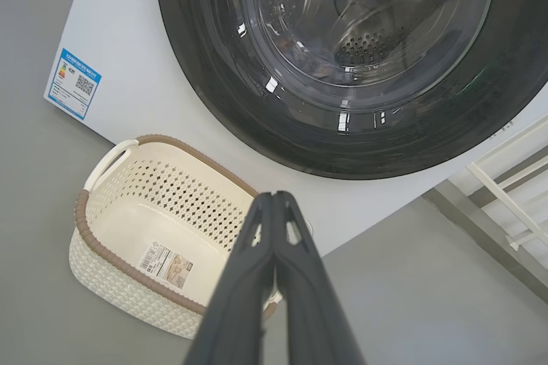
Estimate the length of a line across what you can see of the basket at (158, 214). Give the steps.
Physical span ≈ 23.0 cm
Edges: (118, 307), (189, 146)
Span in pixels = √((189 - 118)² + (307 - 146)²) = 176 px
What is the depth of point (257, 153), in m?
0.518
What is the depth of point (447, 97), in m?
0.399
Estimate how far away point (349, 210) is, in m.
0.559
